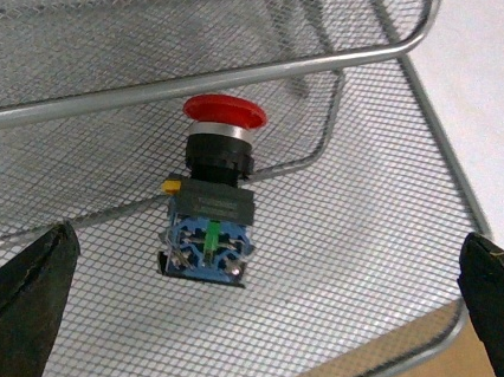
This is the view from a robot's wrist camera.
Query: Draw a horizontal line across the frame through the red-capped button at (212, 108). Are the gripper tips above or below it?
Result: In the frame, the gripper tips are below the red-capped button at (212, 108).
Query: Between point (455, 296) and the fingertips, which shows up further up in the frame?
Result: In the frame, the fingertips appear further up.
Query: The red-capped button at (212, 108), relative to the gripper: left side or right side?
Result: Left, I think.
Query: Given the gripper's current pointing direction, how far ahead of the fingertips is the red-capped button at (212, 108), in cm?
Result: 9.3 cm more.
